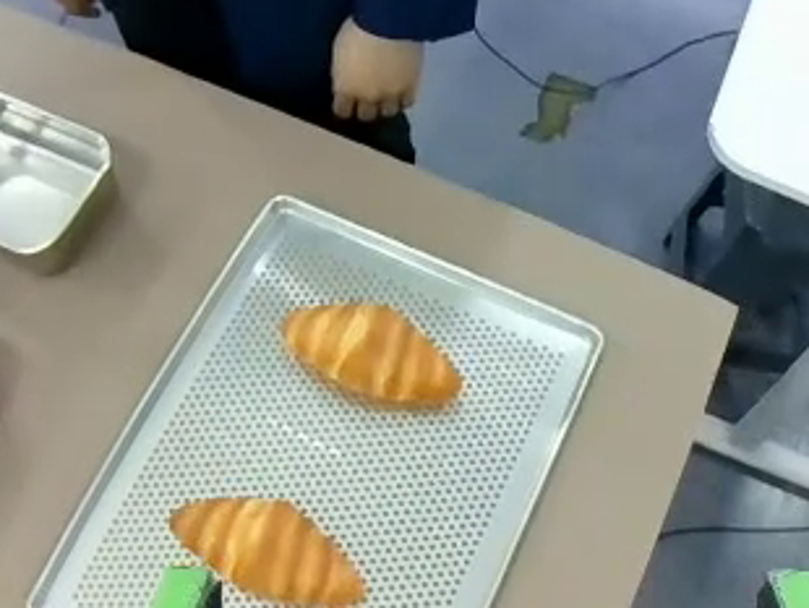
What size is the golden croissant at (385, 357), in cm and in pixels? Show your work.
True size ≈ 14.2 cm
Endpoints: (294, 312), (457, 393)
Size in pixels = sqrt((457 - 294)^2 + (393 - 312)^2) = 182 px
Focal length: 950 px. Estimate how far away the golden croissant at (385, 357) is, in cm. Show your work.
Distance from the camera = focal length * true size / size in pixels = 950 * 14.2 / 182 = 74.1 cm
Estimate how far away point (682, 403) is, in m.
0.755
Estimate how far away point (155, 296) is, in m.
0.754
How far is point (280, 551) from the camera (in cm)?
62.7
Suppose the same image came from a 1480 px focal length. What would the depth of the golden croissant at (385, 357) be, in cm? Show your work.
Distance from the camera = focal length * true size / size in pixels = 1480 * 14.2 / 182 = 115.5 cm
